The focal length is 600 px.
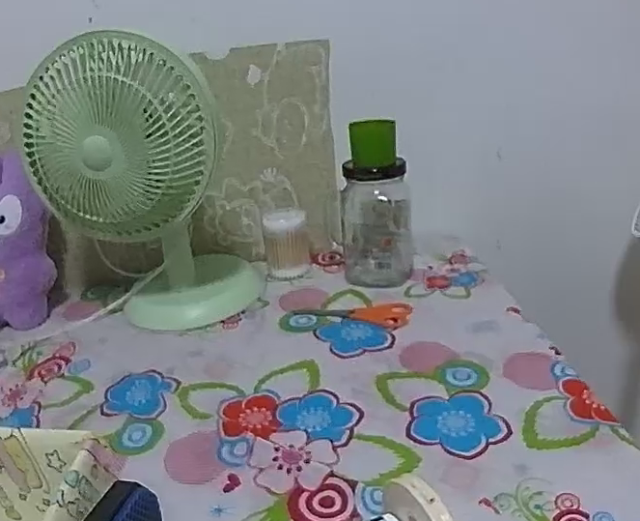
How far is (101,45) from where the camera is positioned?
0.506 meters

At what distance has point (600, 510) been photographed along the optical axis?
0.334m

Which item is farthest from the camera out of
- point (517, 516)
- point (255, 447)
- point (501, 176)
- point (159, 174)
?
point (501, 176)

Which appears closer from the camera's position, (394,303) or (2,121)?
(394,303)

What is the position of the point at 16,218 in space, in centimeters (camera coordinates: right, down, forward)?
(-37.9, -5.8, 67.3)

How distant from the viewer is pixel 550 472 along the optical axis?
376 mm

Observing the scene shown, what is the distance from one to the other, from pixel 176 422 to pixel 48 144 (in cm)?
29.4

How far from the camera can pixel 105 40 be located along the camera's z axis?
504 mm

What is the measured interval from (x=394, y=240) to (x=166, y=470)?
0.366 m

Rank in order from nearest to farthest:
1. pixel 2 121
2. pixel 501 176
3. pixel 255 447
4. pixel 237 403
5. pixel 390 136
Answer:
1. pixel 255 447
2. pixel 237 403
3. pixel 390 136
4. pixel 2 121
5. pixel 501 176

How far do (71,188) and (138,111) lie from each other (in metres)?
0.104

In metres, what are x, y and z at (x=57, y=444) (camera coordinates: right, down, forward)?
(-0.161, 0.104, 0.321)

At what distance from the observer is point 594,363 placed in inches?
37.04

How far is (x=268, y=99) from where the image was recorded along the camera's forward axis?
2.438 ft

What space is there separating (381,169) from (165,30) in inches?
13.06

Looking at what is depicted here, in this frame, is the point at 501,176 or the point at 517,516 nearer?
the point at 517,516

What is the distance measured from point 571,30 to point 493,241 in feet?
1.082

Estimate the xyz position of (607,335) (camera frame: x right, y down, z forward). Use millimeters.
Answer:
(488, 123, 924)

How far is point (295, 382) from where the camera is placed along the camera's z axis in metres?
0.524

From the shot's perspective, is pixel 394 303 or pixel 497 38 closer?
pixel 394 303

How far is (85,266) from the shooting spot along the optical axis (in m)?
0.788

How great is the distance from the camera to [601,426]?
414mm

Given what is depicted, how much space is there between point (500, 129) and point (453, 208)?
0.427 feet
